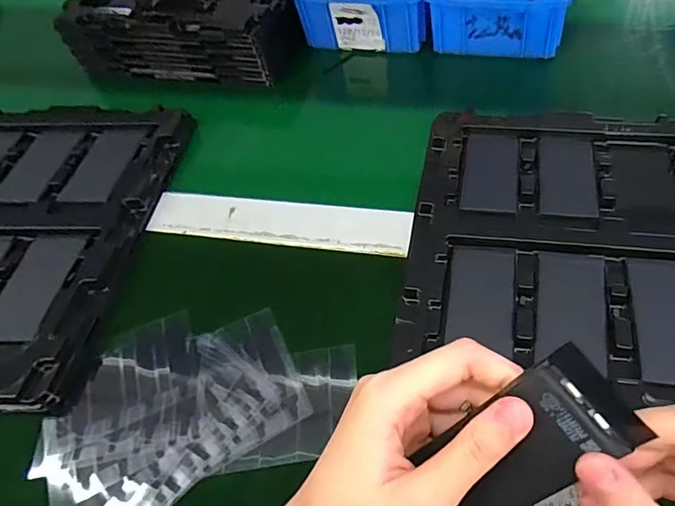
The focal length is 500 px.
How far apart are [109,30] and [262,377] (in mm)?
421

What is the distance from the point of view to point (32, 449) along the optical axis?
337 millimetres

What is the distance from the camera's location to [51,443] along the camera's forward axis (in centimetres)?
33.6

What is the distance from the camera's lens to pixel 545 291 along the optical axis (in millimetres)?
314

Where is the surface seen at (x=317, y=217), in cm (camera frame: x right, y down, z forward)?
(-1.2, -2.9, 40.8)

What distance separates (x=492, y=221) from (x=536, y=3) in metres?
0.229

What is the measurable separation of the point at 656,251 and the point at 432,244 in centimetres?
15.6

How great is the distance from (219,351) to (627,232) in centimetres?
29.7

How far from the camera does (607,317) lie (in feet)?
0.959

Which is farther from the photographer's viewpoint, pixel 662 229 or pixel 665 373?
pixel 662 229

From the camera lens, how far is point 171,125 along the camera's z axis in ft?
1.596

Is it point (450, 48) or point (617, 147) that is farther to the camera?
point (450, 48)

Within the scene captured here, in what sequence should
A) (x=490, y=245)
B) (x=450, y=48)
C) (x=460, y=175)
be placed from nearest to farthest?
(x=490, y=245), (x=460, y=175), (x=450, y=48)

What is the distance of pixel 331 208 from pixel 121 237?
163 mm

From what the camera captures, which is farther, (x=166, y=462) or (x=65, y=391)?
(x=65, y=391)

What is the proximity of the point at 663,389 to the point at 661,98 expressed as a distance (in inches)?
11.57

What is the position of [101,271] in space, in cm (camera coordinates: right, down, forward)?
(-16.9, 1.5, 40.0)

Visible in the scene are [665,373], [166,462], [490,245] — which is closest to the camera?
[665,373]

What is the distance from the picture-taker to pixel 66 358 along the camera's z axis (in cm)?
36.0

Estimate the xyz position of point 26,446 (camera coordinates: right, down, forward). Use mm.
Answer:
(-186, 119, 339)

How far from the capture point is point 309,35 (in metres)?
0.546

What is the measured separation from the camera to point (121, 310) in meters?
0.384

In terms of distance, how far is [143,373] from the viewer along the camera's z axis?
349 mm
